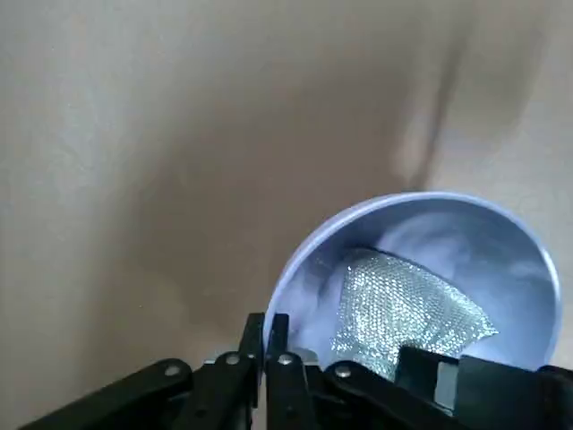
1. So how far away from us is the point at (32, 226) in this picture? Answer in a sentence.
Relative to the camera, the point at (32, 226) sits at a depth of 0.173 metres.
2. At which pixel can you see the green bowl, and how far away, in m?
No green bowl in view, so I can't say.
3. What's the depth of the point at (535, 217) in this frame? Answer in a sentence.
Along the camera's viewing axis, the point at (535, 217) is 0.196 metres out.
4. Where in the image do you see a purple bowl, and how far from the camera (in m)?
(506, 259), 0.155 metres
